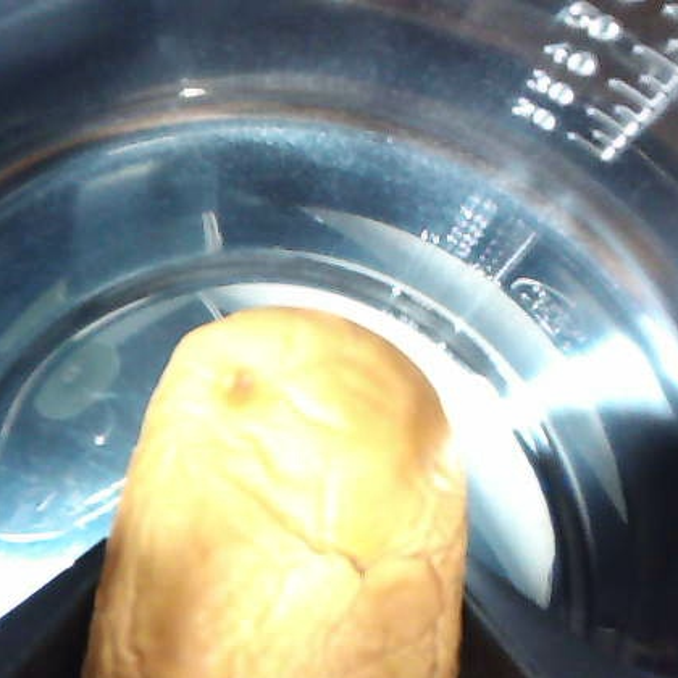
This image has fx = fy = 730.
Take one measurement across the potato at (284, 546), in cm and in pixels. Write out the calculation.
Actual span ~ 4.4 cm
Opposite edges: (110, 536), (465, 558)
Span in the image = sqrt((465 - 110)**2 + (558 - 536)**2) = 356 px
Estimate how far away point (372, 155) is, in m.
0.133
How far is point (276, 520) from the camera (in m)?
0.082
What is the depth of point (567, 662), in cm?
8.1
